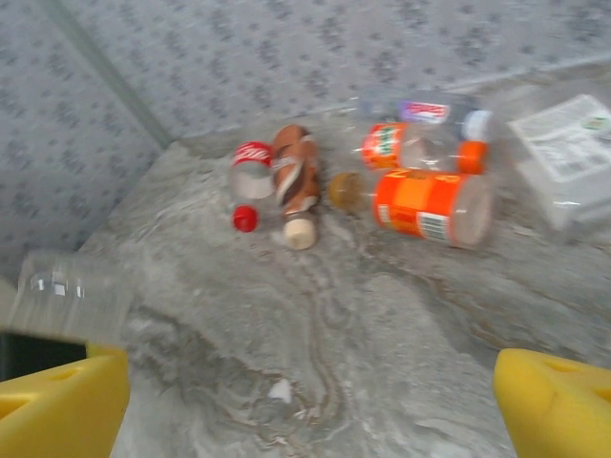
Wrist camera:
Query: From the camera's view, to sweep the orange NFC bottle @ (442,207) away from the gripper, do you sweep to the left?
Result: no
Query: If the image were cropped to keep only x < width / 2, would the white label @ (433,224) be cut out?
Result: yes
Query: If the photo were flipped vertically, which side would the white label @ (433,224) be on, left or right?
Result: right
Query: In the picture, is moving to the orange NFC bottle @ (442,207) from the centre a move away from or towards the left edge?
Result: away from
